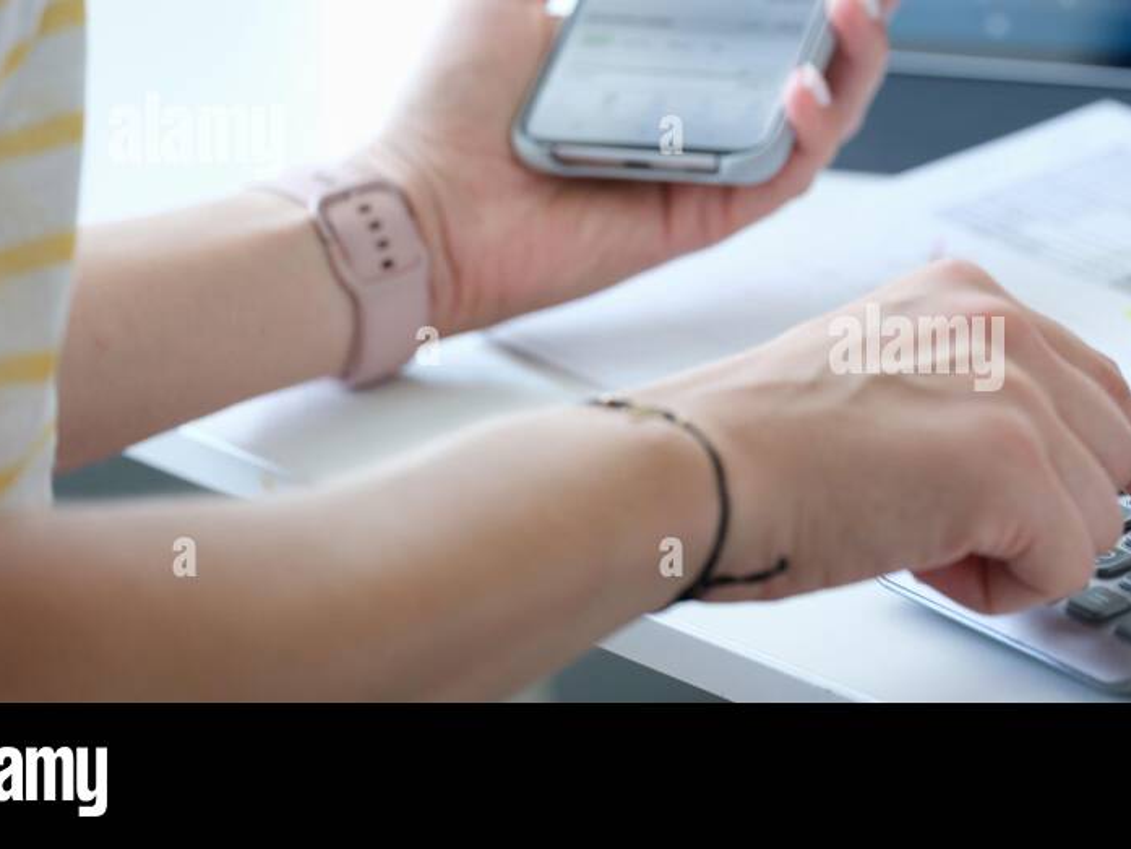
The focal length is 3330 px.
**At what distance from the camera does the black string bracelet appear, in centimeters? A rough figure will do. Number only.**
73

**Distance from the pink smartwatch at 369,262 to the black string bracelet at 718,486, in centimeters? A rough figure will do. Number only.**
27

